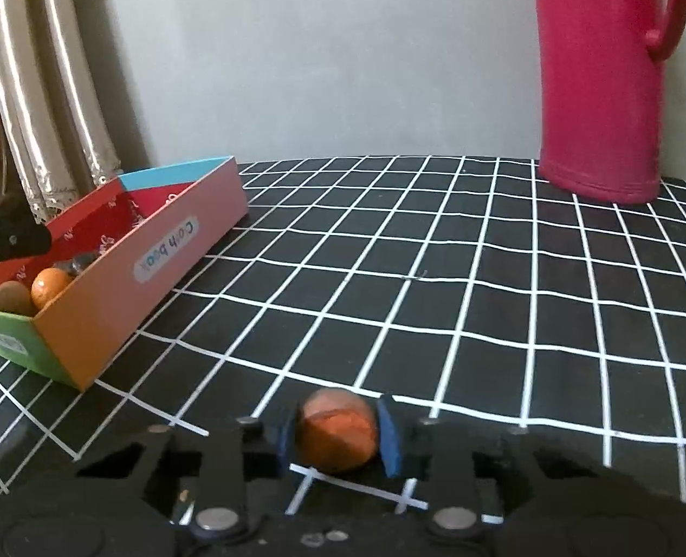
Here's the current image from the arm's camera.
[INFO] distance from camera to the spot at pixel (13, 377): 21.7cm
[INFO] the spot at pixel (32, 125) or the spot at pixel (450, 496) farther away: the spot at pixel (32, 125)
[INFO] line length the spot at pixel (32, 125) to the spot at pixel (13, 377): 52.7cm
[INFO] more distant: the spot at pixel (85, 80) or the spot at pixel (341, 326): the spot at pixel (85, 80)
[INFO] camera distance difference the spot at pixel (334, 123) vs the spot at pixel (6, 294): 26.7cm
